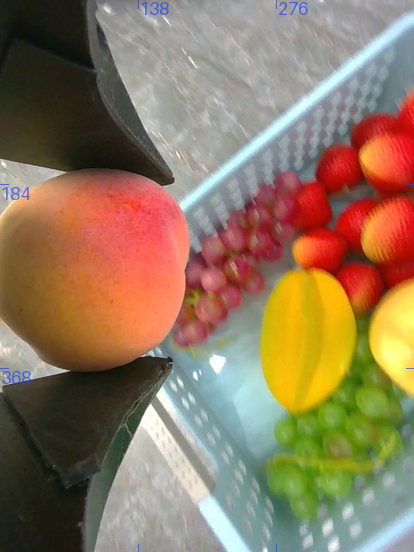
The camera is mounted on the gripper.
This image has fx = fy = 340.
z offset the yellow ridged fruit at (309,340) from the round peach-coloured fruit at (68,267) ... 0.12 m
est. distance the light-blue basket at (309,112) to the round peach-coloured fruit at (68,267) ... 0.19 m
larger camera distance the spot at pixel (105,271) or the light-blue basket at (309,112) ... the light-blue basket at (309,112)
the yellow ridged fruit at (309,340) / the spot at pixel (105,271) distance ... 0.16 m
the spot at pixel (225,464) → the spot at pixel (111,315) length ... 0.17 m
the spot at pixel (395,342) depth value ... 0.19 m
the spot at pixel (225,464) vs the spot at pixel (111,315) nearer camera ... the spot at pixel (111,315)
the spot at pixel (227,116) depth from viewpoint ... 0.31 m
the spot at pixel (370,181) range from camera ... 0.22 m
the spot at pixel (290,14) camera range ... 0.32 m
